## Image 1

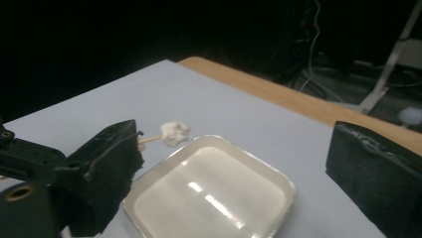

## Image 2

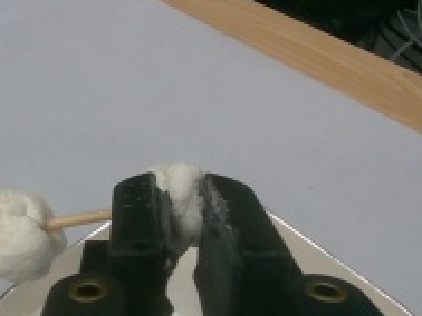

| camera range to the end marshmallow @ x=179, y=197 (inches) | 3.9 |
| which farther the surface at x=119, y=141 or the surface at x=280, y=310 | surface at x=119, y=141 |
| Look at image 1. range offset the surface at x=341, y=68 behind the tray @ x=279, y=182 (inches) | 48.8 |
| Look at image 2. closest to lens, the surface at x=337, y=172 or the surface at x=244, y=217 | surface at x=244, y=217 |
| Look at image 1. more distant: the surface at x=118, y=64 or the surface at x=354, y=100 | surface at x=354, y=100 |
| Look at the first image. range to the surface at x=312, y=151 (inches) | 11.6 |
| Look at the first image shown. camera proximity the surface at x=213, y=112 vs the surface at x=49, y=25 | surface at x=213, y=112 |
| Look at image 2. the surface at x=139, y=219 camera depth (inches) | 3.3 |
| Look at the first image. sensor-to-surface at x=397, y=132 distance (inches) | 13.4 |
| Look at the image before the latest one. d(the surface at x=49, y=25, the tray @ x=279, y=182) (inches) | 33.9 |
